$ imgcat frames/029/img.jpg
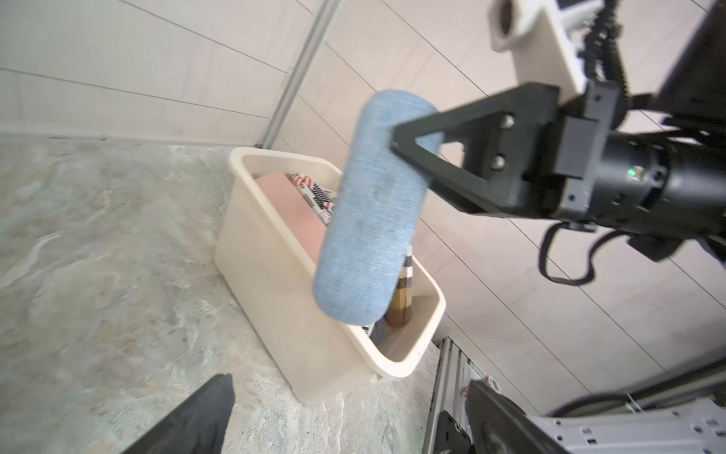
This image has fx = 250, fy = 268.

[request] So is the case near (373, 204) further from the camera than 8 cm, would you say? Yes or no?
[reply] yes
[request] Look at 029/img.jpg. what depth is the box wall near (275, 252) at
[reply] about 30.3 cm
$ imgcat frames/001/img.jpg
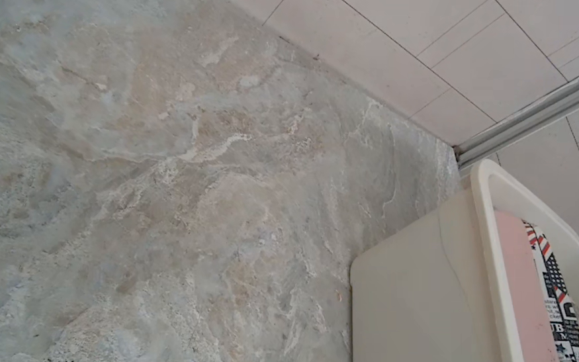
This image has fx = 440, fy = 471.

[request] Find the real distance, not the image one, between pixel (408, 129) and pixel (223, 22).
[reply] about 32.9 cm
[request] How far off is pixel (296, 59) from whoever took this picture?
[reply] about 56.5 cm
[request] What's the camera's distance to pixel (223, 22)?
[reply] about 49.9 cm
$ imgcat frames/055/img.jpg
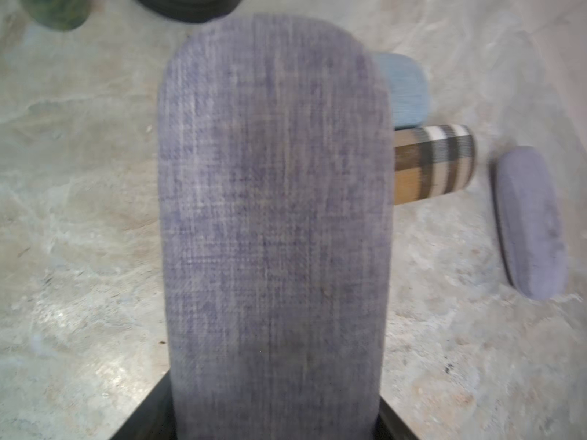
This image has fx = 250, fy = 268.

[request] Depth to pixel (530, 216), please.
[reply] about 28.7 cm
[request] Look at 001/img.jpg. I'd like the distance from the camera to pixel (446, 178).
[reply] about 70.3 cm
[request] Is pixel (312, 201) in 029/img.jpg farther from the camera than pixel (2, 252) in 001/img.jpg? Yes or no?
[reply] yes
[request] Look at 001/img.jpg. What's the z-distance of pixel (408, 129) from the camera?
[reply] about 68.4 cm
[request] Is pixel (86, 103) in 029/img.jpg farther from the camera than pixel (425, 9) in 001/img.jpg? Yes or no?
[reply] no
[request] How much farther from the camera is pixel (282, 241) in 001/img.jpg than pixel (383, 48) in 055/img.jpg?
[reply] 16.4 cm
